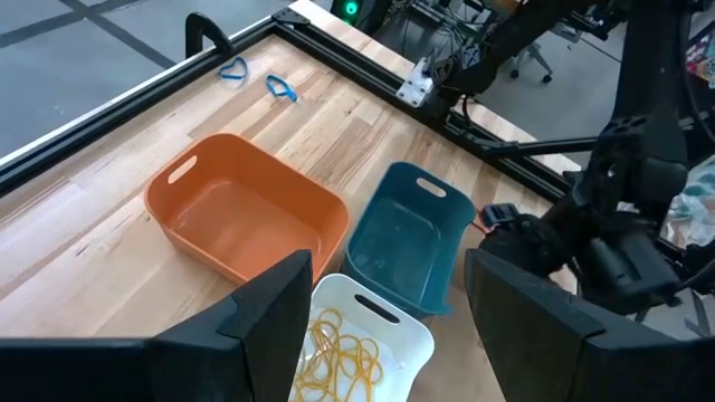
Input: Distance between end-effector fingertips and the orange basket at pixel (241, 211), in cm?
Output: 40.9 cm
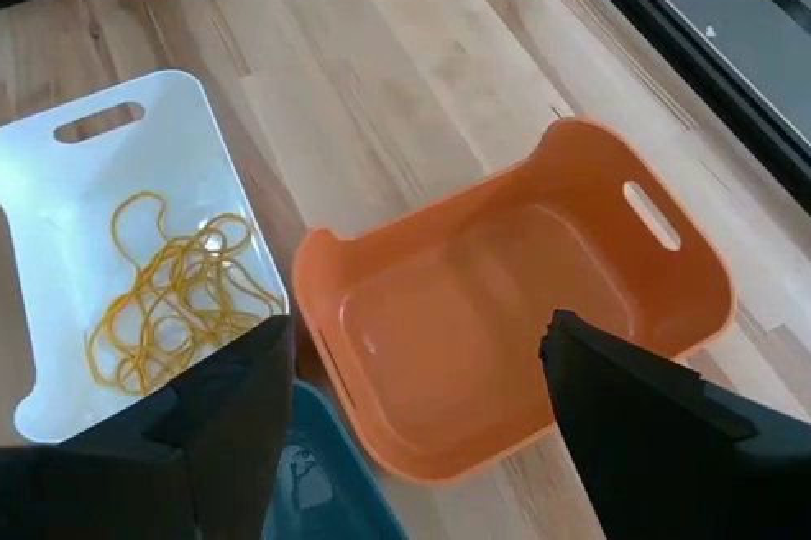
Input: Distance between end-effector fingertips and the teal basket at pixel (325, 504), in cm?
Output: 23.1 cm
